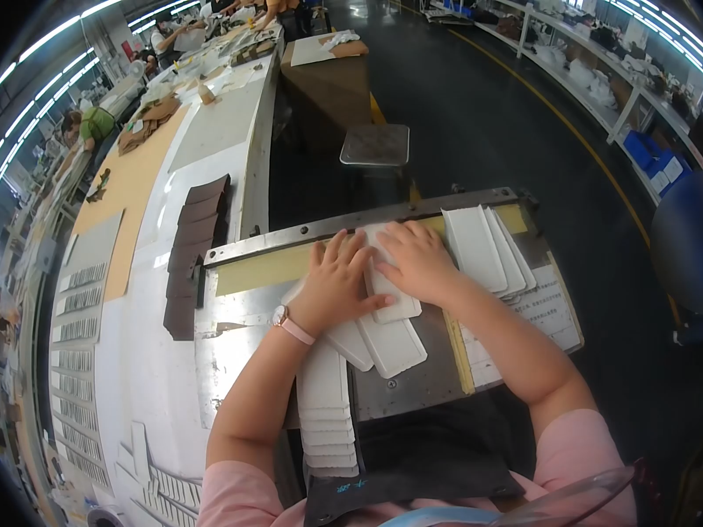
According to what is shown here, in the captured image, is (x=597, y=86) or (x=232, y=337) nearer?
(x=232, y=337)

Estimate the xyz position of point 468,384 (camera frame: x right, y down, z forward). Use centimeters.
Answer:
(15.6, 16.4, 31.4)

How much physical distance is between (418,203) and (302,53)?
134.5cm

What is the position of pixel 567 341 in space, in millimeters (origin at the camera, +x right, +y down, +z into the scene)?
(330, 119, 304)

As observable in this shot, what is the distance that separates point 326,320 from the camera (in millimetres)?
334

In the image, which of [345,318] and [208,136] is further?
[208,136]

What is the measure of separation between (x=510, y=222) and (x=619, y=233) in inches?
72.05

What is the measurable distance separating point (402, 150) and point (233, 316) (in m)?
0.97

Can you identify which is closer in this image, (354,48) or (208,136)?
(208,136)

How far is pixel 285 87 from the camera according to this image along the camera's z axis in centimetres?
133.7

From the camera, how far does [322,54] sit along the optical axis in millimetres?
1113

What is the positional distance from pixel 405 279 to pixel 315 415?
0.721 feet

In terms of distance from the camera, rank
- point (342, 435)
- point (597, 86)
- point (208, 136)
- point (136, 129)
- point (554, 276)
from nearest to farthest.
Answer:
point (342, 435)
point (554, 276)
point (208, 136)
point (136, 129)
point (597, 86)

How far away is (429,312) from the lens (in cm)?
36.4

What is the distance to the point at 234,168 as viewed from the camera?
0.73m

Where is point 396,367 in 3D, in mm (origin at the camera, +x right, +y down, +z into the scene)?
(58, 137, 336)

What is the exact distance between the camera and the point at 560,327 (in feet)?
1.05

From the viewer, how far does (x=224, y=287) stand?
431mm

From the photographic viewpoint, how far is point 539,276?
0.36 meters

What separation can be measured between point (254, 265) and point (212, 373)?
0.640 ft

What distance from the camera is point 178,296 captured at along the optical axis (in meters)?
0.55

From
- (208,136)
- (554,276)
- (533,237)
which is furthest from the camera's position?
(208,136)

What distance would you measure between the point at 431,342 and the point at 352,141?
39.59 inches
